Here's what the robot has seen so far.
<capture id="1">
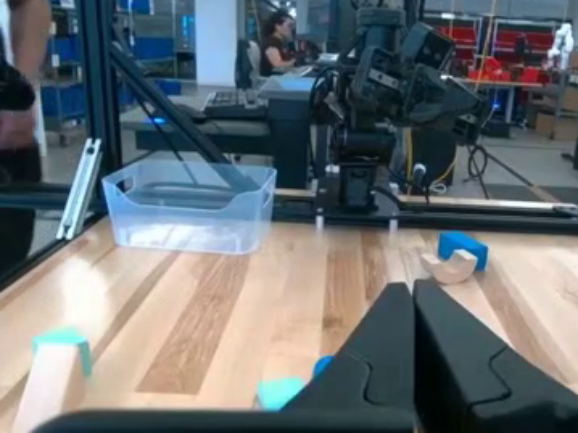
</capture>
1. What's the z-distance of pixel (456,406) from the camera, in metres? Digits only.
0.06
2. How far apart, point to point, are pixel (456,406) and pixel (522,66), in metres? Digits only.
4.82
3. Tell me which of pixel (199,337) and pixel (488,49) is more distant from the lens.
pixel (488,49)
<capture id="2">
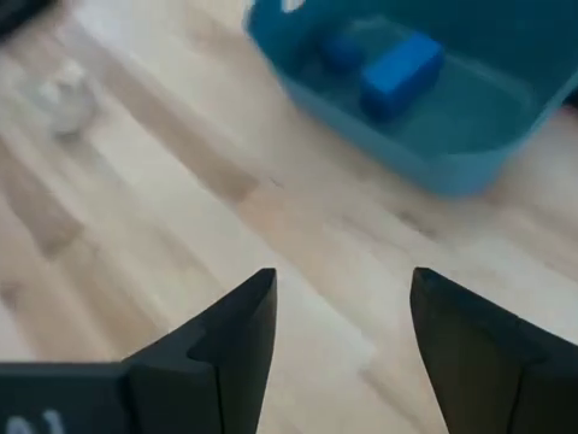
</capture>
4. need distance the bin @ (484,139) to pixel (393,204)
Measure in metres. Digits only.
0.09
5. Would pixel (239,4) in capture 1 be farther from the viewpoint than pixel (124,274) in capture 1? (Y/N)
Y
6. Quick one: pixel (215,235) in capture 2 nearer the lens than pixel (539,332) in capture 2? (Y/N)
N
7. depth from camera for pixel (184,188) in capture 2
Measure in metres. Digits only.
0.33
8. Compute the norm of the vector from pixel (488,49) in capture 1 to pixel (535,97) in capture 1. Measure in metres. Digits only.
0.63
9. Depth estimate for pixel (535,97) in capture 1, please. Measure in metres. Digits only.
4.39
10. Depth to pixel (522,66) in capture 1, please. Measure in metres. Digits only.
4.25
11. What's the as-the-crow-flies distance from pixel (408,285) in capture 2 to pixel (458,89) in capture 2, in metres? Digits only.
0.17
